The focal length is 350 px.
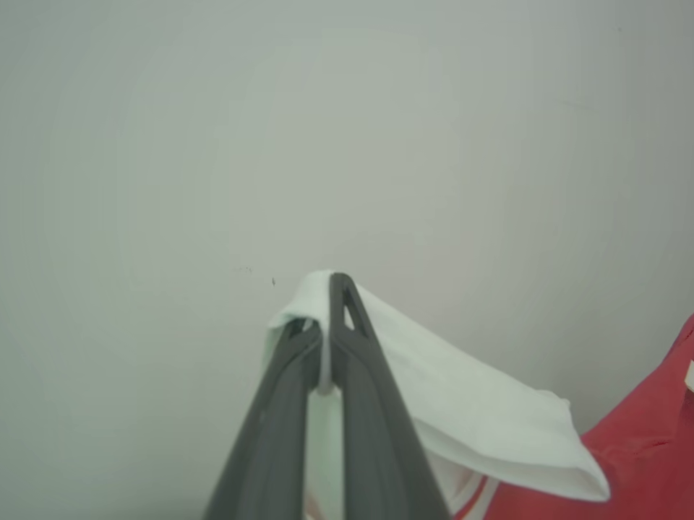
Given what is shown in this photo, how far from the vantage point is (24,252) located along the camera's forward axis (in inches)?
13.13

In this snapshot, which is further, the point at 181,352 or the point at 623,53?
the point at 623,53

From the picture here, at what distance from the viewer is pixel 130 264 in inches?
14.98

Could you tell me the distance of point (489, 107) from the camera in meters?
0.495

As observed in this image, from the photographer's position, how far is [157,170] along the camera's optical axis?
372 millimetres

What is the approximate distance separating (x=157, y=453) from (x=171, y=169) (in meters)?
0.382

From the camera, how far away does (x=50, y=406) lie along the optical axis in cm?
37.4

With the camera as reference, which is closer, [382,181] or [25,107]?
[25,107]

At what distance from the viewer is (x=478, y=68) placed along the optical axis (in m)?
0.477

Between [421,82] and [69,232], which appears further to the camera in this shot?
[421,82]

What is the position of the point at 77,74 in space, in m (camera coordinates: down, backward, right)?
(-0.185, -0.320, -0.265)

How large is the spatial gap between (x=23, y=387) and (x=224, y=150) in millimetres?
364

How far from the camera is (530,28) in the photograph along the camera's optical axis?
47.9cm

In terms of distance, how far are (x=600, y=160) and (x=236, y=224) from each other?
0.564 m

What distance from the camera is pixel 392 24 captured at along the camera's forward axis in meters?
0.427

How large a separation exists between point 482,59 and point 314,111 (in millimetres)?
239

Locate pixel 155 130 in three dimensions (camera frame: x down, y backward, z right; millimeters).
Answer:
(-141, -363, -206)

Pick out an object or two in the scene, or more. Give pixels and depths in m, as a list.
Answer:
- pale wall [76,181]: 0.341 m
